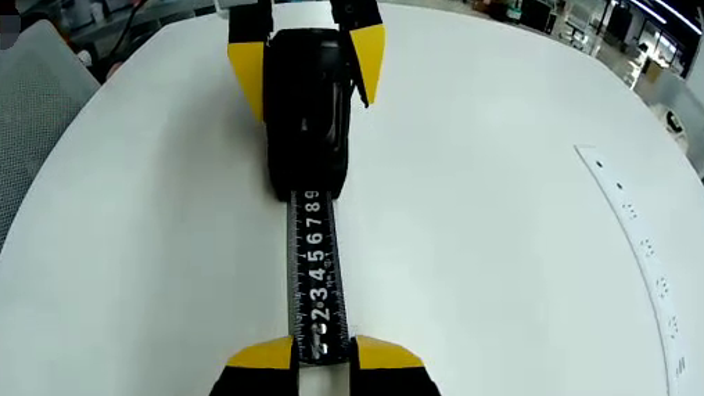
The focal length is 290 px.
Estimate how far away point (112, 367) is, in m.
0.105
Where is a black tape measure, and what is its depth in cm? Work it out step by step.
Pixel: (313, 259)
Edges: (289, 280), (340, 274)
Apparent size = sqrt((340 - 289)^2 + (280 - 274)^2) = 51 px
Real size: about 2.3 cm
Distance = focal length * real size / apparent size = 290 * 2.3 / 51 = 13.1 cm
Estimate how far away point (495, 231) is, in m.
0.165
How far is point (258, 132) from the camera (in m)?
0.217
